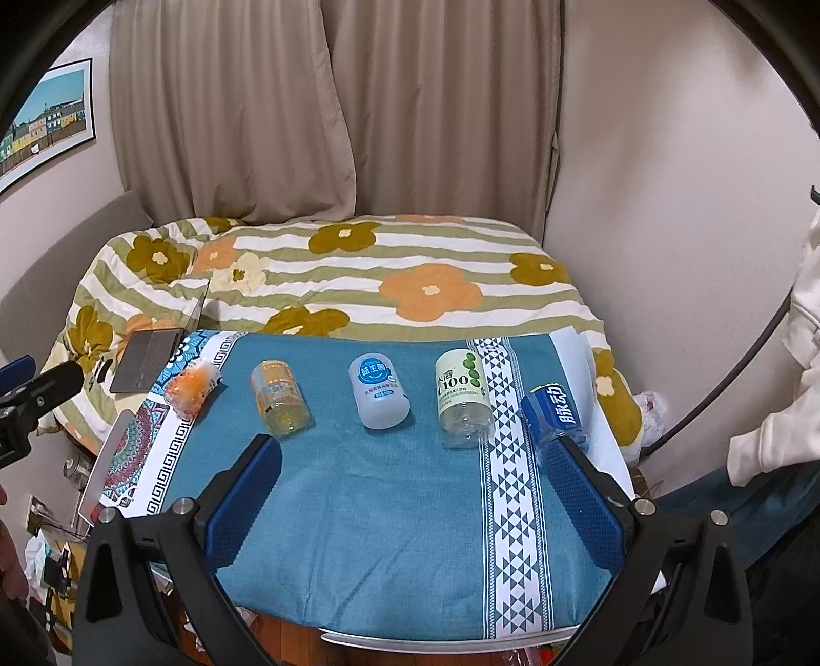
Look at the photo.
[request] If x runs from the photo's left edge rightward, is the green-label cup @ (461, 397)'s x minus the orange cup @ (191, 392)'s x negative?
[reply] no
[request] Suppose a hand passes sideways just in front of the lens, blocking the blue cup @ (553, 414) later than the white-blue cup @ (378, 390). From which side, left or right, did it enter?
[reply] left
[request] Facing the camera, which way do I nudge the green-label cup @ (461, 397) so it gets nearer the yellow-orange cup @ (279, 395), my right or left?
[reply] right
